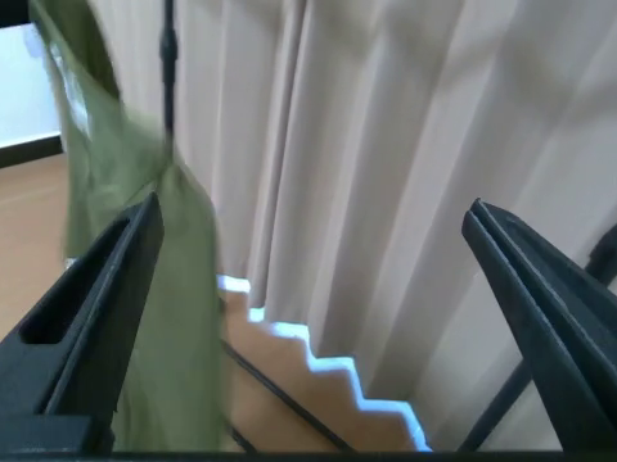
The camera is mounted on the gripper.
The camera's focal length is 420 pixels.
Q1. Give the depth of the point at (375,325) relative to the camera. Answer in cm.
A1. approximately 107.2 centimetres

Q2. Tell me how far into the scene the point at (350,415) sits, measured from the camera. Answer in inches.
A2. approximately 41.9 inches

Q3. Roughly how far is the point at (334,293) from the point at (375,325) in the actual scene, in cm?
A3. approximately 13.7 centimetres

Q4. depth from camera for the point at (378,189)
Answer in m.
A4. approximately 0.843 metres

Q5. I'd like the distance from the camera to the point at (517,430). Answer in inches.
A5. approximately 36.9 inches

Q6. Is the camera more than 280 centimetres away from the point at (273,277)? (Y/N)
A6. N

